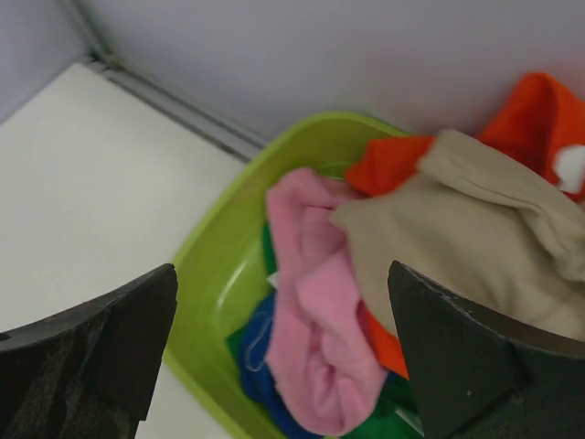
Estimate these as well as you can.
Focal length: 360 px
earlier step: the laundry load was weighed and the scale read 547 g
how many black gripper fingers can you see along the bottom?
there are two black gripper fingers.
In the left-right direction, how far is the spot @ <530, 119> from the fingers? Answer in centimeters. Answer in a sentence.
The left/right displacement of the spot @ <530, 119> relative to the tool tip is 14.9 centimeters to the right.
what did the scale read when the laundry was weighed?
the scale read 547 g.
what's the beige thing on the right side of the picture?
a piece of beige fabric
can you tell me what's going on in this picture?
a black two-fingered gripper is over a lime-green container holding pink, beige, orange, blue and green cloth, on a white surface next to a grey wall.
